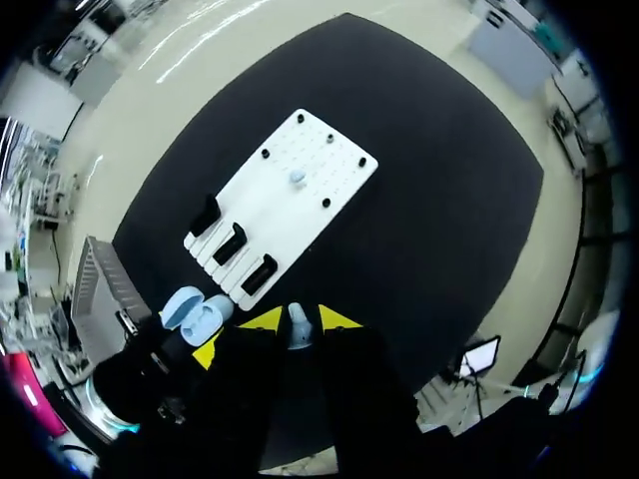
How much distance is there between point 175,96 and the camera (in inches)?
13.77

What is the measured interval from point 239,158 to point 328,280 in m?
0.236

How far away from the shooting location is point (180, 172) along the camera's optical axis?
0.329m

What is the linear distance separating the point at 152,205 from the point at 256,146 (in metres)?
0.239

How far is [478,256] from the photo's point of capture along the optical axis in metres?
0.259

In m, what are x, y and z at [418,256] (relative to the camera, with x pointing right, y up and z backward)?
(0.160, -0.035, -0.272)

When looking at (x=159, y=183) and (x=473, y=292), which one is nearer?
(x=473, y=292)

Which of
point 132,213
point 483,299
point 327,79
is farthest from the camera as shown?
point 132,213

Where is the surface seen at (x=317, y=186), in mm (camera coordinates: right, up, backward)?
(14, 66, -293)

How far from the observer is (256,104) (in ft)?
1.062

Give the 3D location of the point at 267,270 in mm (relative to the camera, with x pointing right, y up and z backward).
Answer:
(-53, -50, -273)

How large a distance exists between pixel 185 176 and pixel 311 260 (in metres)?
0.268

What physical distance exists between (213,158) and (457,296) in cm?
46.3

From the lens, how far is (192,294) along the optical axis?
13.2 centimetres

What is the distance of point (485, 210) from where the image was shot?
0.858 ft

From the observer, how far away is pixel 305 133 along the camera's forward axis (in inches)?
11.93

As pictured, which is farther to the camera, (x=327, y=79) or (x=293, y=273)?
(x=327, y=79)

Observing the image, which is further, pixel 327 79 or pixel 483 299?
pixel 327 79

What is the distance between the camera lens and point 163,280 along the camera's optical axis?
31.5 centimetres

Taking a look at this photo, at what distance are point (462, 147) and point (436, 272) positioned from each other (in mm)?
225

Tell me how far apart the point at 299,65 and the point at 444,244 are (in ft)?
1.382

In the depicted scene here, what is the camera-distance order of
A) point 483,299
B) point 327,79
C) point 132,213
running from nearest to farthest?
point 483,299 < point 327,79 < point 132,213

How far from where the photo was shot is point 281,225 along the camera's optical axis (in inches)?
11.57
